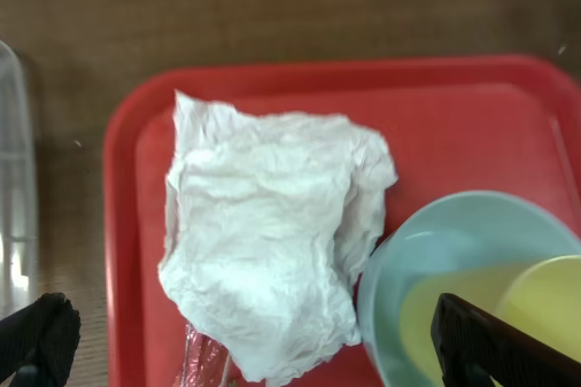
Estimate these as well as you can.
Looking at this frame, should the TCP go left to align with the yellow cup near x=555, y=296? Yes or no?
no
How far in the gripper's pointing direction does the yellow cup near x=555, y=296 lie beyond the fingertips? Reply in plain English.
That'd be 4.4 centimetres.
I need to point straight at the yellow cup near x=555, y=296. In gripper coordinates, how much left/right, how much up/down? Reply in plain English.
It's 12.4 centimetres right and 3.7 centimetres down in the gripper's frame.
